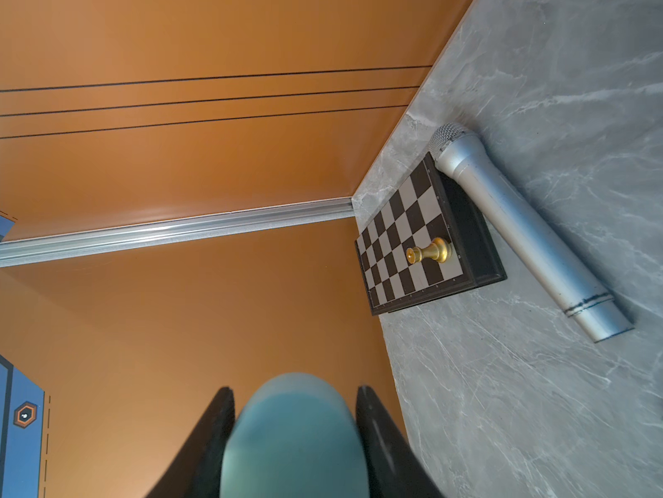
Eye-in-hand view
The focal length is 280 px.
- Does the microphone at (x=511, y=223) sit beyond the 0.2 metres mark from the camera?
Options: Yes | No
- Yes
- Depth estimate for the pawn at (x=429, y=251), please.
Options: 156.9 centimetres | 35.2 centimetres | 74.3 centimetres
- 35.2 centimetres
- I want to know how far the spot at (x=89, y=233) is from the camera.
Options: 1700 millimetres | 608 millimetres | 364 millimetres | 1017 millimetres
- 608 millimetres
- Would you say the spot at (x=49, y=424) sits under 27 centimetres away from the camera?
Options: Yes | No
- No
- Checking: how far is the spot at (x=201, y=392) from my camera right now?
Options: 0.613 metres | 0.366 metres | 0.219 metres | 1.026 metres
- 0.613 metres
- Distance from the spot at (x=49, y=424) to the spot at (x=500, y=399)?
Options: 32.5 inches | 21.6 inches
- 32.5 inches
